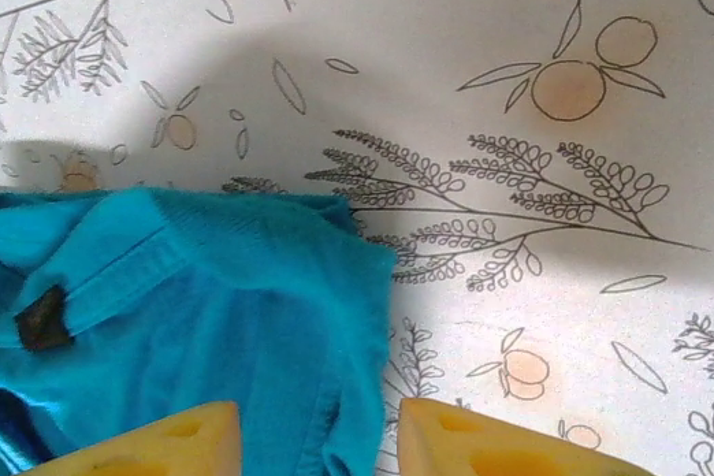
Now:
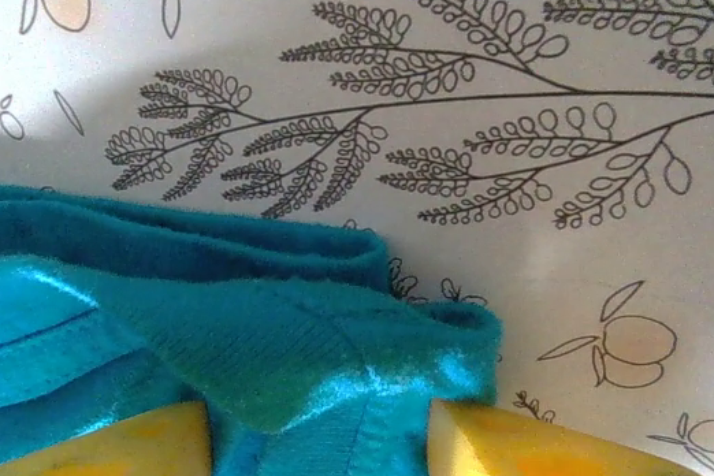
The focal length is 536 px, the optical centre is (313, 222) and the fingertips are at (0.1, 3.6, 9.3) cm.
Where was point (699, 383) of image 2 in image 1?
[567, 399]
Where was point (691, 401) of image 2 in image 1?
[564, 411]
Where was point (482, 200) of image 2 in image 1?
[423, 269]
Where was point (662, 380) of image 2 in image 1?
[544, 395]
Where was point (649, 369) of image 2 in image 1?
[535, 387]
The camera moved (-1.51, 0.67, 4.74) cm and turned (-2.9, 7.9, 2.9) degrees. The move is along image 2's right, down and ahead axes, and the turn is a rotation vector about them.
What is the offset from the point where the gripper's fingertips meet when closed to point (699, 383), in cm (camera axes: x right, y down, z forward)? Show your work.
Same point in image 1: (567, 399)
Lens distortion: small
With the camera's turn undone = (567, 399) rotated by (2.9, -7.9, -2.9) degrees = (486, 351)
Disparity in x = 486 − 699 = -213 px
Pixels from centre = 486 − 313 = 173 px
Depth = (focal length × move right − pixels from centre × move ahead) ÷ disparity = (536 × (-1.51) − 173 × 4.74) ÷ (-213) = (-809.36 − 820.02) ÷ (-213) = -1629.38 ÷ (-213) = 7.6 cm
Right of the camera = (x − centre x) × depth ÷ focal length = (699 − 313) × 7.6 ÷ 536 = 5.5 cm
Down from the camera = (y − centre y) × depth ÷ focal length = (383 − 222) × 7.6 ÷ 536 = 2.3 cm
Offset = (right, down, depth) − fingertips = (5.5, 2.3, 7.6) − (0.1, 3.6, 9.3) = (5.4, -1.3, -1.7) cm
Is that point where the fingertips would close? no
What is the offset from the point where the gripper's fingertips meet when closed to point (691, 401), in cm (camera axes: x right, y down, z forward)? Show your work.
Same point in image 1: (564, 411)
Lens distortion: small
With the camera's turn undone = (564, 411) rotated by (2.9, -7.9, -2.9) degrees = (484, 362)
Disparity in x = 484 − 691 = -207 px
Pixels from centre = 484 − 313 = 171 px
Depth = (focal length × move right − pixels from centre × move ahead) ÷ disparity = (536 × (-1.51) − 171 × 4.74) ÷ (-207) = (-809.36 − 810.54) ÷ (-207) = -1619.9 ÷ (-207) = 7.8 cm
Right of the camera = (x − centre x) × depth ÷ focal length = (691 − 313) × 7.8 ÷ 536 = 5.5 cm
Down from the camera = (y − centre y) × depth ÷ focal length = (401 − 222) × 7.8 ÷ 536 = 2.6 cm
Offset = (right, down, depth) − fingertips = (5.5, 2.6, 7.8) − (0.1, 3.6, 9.3) = (5.4, -1.0, -1.5) cm
Is that point where the fingertips would close? no
